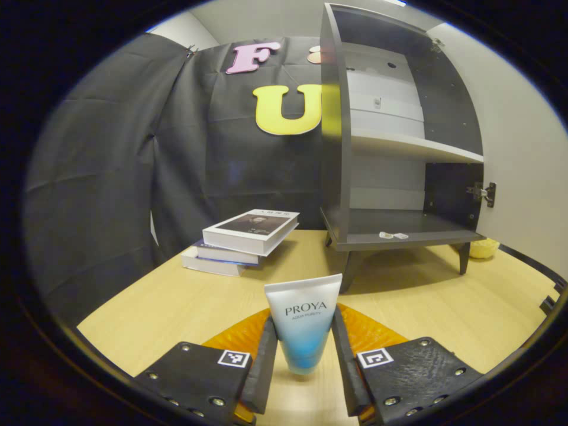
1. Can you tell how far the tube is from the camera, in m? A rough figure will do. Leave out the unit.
0.11
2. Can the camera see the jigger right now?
no
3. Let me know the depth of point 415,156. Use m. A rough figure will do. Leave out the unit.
0.40
